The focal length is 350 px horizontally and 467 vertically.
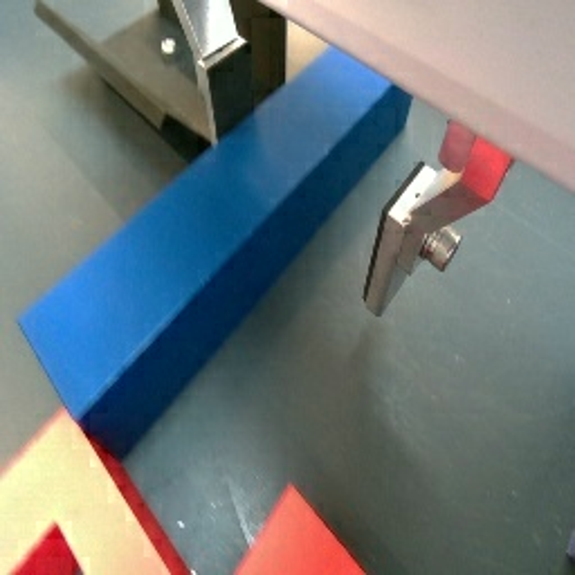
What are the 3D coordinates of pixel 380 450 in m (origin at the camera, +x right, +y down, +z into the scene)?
(0.037, 0.046, 0.131)

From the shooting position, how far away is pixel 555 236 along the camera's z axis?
0.576 ft

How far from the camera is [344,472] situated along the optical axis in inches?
5.02

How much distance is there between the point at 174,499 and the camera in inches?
4.86

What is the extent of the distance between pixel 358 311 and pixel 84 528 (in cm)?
11.5

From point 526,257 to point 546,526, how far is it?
9.3 cm

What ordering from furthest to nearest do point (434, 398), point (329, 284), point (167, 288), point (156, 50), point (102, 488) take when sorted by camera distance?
point (156, 50), point (329, 284), point (434, 398), point (167, 288), point (102, 488)

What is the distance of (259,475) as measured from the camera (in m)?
0.127

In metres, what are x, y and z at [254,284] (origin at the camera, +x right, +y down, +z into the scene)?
(-0.011, -0.001, 0.148)

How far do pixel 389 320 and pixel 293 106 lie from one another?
0.277ft

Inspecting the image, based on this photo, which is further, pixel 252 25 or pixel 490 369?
pixel 252 25

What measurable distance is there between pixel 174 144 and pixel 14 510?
0.153m

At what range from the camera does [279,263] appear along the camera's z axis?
0.158 meters

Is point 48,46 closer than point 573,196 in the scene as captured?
No

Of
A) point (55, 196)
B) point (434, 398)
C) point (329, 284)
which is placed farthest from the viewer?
point (55, 196)

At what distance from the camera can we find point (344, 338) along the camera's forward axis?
0.494 ft

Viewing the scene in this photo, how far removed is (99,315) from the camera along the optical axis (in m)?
0.113

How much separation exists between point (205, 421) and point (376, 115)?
0.131m

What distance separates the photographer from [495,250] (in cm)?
17.2

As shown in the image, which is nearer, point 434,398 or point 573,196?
point 434,398

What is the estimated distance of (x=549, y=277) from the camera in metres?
0.165

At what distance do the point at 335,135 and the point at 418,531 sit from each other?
119mm

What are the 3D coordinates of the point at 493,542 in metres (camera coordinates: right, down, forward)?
(0.072, 0.065, 0.118)
